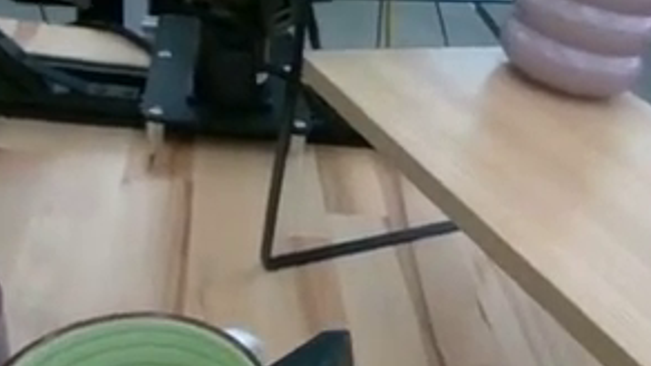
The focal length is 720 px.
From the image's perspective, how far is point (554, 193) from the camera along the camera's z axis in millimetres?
309

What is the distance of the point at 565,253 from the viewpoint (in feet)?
0.89

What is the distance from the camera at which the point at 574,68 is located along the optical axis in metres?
0.39

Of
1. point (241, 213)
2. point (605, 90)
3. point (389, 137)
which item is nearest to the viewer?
point (389, 137)

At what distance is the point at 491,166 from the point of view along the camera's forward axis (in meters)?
0.32

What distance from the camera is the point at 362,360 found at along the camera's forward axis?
0.41 meters

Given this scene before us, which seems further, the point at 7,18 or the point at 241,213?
the point at 7,18

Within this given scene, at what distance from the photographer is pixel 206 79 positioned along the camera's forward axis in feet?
1.95

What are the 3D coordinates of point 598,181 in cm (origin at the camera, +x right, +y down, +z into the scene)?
(12.8, -0.1, 32.3)

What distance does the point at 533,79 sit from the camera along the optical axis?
0.42 m

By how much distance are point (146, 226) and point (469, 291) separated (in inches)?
8.46

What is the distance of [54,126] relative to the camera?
0.58 meters

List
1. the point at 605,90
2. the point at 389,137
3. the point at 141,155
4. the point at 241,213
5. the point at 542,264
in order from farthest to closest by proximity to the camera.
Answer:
1. the point at 141,155
2. the point at 241,213
3. the point at 605,90
4. the point at 389,137
5. the point at 542,264

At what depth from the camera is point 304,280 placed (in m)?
0.47

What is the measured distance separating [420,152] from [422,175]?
0.042ft

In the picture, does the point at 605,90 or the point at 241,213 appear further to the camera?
the point at 241,213

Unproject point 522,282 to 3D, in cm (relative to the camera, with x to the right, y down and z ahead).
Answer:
(7.5, 3.8, 26.5)

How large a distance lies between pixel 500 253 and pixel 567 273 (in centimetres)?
2.8

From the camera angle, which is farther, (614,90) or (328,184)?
(328,184)

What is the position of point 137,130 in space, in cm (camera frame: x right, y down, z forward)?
(-14.0, -3.9, 59.7)

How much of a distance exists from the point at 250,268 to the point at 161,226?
0.225 feet

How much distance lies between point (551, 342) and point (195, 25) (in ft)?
1.47
